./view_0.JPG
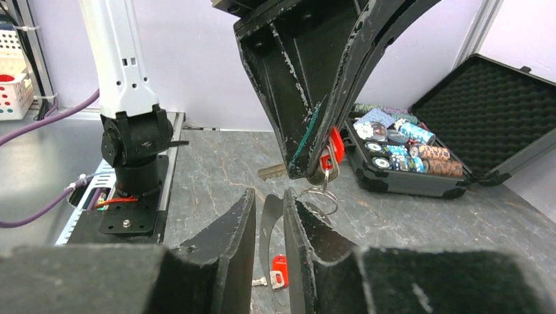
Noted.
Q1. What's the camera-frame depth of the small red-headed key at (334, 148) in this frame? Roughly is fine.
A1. About 15 cm.

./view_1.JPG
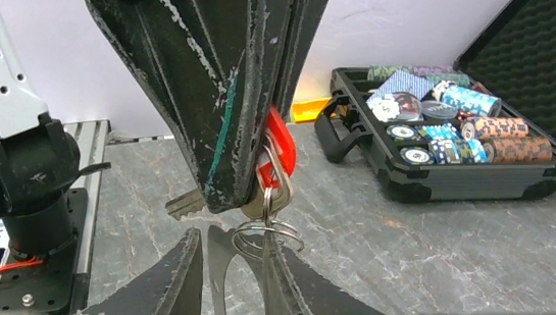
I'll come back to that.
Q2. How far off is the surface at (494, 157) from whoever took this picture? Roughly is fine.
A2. About 53 cm.

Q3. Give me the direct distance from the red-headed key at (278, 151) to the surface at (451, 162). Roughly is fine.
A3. About 44 cm.

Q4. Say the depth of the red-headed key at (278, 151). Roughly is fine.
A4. About 12 cm.

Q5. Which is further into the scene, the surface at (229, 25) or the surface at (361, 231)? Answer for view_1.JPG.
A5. The surface at (361, 231).

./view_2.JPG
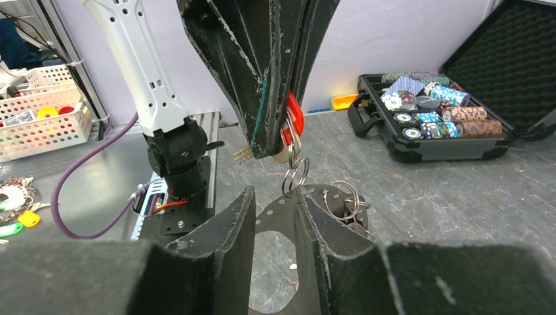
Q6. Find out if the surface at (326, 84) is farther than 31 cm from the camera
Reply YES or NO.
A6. YES.

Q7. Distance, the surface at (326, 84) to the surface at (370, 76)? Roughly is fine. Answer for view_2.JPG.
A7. About 12 cm.

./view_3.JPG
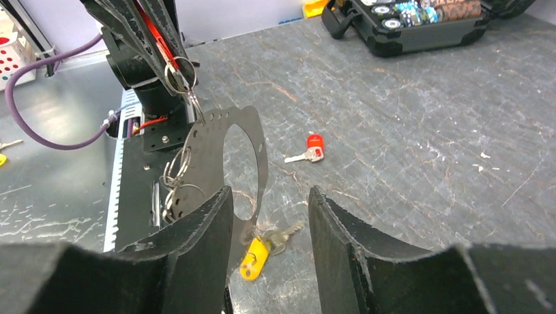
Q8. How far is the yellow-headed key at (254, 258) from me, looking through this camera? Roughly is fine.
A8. About 31 cm.

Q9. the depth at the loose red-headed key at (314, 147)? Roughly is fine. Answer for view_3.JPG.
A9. About 41 cm.

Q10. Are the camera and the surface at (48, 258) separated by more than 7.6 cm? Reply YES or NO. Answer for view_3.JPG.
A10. NO.

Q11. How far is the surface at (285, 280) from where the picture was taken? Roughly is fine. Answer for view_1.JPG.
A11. About 10 cm.

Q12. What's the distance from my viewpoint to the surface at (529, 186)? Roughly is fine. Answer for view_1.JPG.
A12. About 54 cm.

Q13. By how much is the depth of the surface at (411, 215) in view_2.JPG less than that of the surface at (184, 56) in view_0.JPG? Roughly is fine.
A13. 24 cm.

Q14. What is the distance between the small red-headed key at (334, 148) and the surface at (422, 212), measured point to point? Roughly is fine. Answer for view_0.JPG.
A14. About 46 cm.

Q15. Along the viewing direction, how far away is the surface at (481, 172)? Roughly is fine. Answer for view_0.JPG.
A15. About 57 cm.

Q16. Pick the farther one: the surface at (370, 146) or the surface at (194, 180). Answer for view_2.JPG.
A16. The surface at (370, 146).

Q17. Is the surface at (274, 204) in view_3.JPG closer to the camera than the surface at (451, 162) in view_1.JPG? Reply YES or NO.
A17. YES.

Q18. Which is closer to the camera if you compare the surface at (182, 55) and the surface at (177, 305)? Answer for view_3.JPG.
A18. The surface at (177, 305).

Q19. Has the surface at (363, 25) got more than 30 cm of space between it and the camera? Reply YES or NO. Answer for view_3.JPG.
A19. YES.

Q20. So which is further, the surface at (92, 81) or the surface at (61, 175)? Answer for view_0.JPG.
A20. The surface at (92, 81).

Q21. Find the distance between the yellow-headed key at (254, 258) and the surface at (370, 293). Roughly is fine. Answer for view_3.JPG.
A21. About 27 cm.

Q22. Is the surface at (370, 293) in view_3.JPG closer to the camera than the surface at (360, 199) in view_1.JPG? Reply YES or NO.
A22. YES.

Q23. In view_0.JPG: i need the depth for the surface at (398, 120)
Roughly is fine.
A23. About 71 cm.

